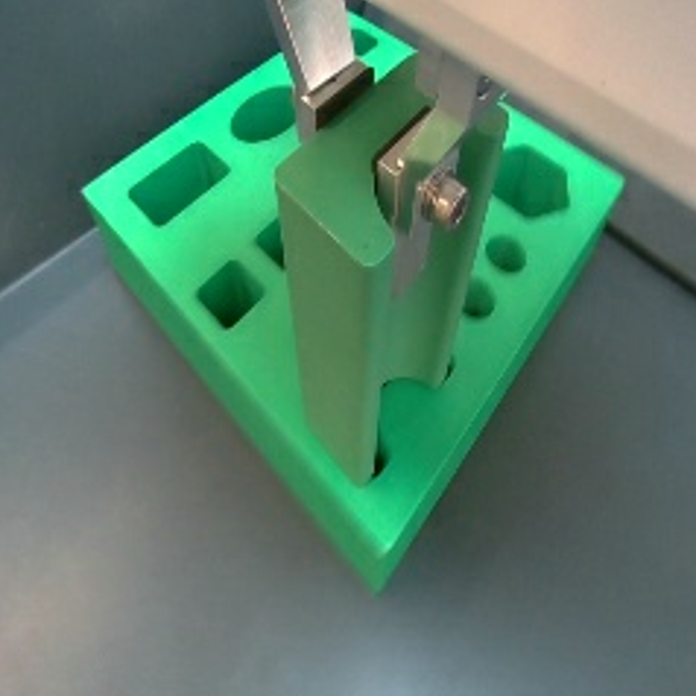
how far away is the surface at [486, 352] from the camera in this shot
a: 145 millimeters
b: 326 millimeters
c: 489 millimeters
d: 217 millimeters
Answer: d
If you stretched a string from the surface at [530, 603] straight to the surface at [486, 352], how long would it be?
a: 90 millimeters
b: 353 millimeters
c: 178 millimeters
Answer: a
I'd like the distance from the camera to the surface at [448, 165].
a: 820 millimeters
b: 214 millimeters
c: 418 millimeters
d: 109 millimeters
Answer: d
